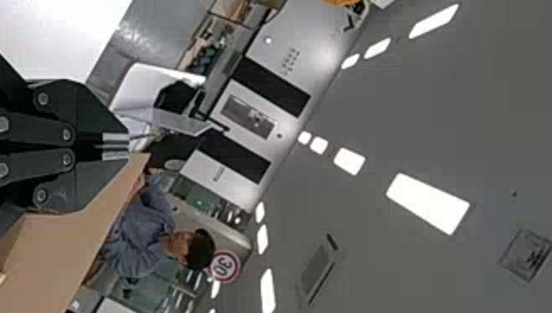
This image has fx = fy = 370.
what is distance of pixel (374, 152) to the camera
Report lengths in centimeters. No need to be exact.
about 464 centimeters

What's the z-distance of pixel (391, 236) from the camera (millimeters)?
about 3316 millimeters

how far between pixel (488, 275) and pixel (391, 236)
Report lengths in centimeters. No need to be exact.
about 118 centimeters

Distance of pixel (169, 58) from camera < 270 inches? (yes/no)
yes

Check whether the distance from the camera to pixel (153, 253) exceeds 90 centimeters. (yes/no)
yes

